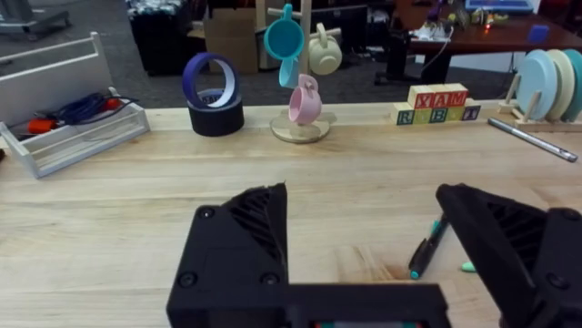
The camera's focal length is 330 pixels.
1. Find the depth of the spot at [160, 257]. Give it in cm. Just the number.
36.4
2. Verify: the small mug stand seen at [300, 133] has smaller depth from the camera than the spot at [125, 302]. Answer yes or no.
no
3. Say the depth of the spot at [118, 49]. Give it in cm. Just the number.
387.6
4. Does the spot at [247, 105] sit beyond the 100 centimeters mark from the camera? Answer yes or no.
yes
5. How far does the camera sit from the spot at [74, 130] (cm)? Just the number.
50.5
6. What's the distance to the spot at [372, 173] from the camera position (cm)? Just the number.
47.9
